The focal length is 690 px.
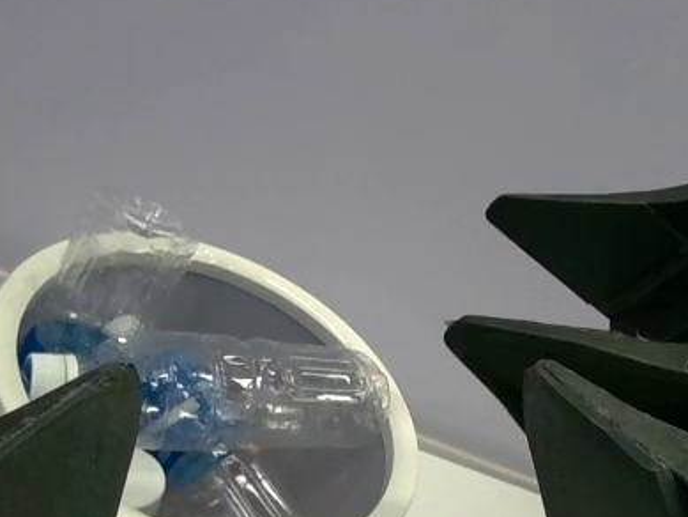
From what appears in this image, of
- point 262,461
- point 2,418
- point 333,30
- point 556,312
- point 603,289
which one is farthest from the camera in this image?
point 556,312

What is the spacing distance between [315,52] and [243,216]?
0.645ft

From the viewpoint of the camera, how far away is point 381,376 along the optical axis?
463mm

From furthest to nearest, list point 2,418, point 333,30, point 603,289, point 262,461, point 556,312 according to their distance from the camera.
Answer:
1. point 556,312
2. point 333,30
3. point 262,461
4. point 603,289
5. point 2,418

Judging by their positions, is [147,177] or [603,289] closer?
[603,289]

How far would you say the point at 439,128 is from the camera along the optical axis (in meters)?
0.730

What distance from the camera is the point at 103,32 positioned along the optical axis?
26.66 inches

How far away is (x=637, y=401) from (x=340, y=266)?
611 millimetres

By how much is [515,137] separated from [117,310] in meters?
0.476

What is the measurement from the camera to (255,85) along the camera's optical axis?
705 mm

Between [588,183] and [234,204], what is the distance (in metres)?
0.391

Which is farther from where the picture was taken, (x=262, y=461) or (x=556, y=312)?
(x=556, y=312)

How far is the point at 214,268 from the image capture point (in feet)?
1.686

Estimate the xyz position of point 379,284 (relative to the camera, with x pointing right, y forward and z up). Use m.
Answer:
(0.042, 0.821, -0.031)

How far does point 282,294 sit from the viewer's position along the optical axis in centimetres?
51.4

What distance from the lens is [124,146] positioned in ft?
2.404

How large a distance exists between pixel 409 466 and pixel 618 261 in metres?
0.180

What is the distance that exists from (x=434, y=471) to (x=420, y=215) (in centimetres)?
33.7

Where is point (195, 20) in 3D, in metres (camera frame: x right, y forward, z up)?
(-0.142, 0.674, 0.226)

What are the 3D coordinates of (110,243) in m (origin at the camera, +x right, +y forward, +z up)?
(-0.138, 0.412, 0.009)

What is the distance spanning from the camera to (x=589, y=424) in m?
0.105

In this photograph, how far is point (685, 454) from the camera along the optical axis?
8.8cm
